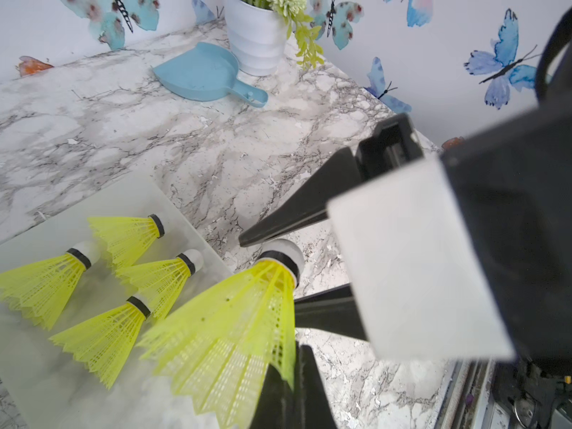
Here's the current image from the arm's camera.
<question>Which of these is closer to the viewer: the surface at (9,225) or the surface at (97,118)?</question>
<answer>The surface at (9,225).</answer>
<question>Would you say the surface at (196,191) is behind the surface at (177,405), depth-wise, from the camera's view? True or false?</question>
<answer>True.</answer>
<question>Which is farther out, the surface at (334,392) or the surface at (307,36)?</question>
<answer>The surface at (307,36).</answer>
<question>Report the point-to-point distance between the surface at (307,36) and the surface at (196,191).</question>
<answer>Roughly 0.29 metres.</answer>
